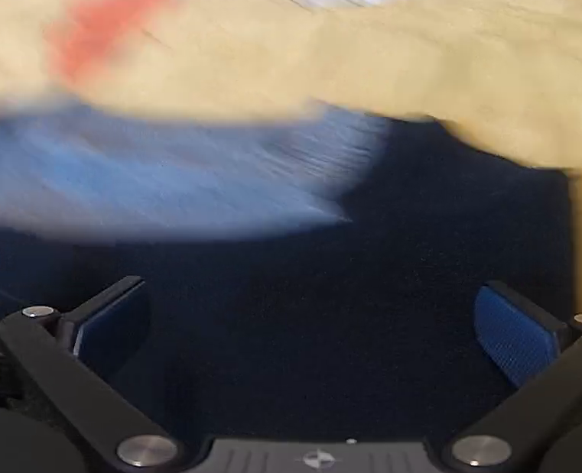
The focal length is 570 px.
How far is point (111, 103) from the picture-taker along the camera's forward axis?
0.298 meters

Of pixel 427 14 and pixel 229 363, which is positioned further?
pixel 427 14

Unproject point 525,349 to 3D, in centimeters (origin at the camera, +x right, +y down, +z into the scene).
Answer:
(4.7, 2.4, 10.7)

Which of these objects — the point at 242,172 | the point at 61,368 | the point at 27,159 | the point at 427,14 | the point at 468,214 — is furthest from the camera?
the point at 427,14

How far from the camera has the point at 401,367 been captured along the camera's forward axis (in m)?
0.155

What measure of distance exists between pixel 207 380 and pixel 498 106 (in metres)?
0.175

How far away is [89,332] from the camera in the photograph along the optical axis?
4.11 inches

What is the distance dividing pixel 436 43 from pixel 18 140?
23.3 cm

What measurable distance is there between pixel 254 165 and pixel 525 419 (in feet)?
0.602

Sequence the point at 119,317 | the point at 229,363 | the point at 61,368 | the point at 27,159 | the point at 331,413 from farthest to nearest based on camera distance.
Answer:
the point at 27,159, the point at 229,363, the point at 331,413, the point at 119,317, the point at 61,368

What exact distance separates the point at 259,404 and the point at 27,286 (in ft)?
0.304

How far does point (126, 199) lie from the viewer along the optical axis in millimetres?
235

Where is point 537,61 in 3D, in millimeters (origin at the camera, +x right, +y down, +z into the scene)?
(126, -86, 261)

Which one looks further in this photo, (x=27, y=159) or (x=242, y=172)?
(x=27, y=159)

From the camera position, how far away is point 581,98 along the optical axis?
236 mm

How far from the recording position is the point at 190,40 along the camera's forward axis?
338mm

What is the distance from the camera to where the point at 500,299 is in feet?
0.390

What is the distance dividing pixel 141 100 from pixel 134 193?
8.2cm

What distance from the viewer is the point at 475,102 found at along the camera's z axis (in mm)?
247

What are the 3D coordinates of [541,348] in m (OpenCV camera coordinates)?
(0.047, 0.023, 0.100)

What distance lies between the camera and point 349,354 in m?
0.161

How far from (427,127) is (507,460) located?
19.2cm

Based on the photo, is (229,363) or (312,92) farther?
(312,92)
